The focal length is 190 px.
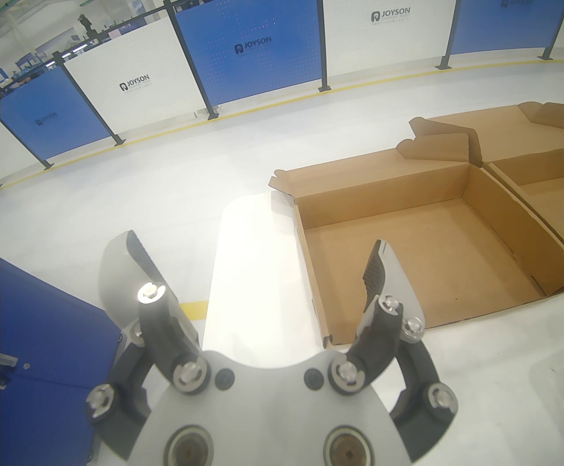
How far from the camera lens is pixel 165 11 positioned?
1854mm

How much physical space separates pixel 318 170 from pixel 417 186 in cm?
19.8

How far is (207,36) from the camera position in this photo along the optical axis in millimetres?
1934

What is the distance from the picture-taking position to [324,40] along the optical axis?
6.700 ft

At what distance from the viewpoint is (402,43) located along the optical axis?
2193 millimetres

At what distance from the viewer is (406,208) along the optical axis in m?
0.397

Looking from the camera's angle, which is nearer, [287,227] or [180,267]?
[287,227]

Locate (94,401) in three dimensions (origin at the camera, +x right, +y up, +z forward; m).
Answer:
(-0.054, -0.052, 0.060)

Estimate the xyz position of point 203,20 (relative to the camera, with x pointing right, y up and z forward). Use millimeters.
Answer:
(-641, 1986, 1855)

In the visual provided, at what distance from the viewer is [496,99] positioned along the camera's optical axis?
1.623 meters

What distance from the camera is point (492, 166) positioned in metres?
0.323

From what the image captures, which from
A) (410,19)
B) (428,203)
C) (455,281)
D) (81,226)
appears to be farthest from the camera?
(410,19)

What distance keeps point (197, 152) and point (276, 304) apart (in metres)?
2.218

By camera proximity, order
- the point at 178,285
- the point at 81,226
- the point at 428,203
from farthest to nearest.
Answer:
the point at 81,226 > the point at 178,285 > the point at 428,203

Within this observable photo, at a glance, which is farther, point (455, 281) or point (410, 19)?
point (410, 19)

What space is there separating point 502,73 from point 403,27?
3.516ft

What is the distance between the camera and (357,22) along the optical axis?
6.623 ft

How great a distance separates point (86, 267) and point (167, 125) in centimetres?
217.1

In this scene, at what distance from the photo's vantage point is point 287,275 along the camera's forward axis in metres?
0.355

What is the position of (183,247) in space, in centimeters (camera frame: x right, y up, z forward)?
(-60.1, -10.8, 133.9)

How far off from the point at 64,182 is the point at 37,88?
1.123m

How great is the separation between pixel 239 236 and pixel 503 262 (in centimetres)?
44.4

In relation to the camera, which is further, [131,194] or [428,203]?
[131,194]
